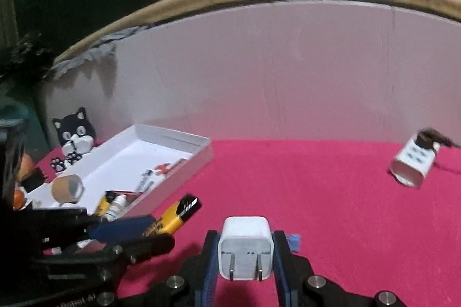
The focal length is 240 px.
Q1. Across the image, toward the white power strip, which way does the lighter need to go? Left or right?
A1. right

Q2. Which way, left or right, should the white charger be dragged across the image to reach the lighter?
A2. left

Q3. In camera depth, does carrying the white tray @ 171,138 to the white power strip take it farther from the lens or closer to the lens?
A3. closer

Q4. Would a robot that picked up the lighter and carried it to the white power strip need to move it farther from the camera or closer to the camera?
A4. farther

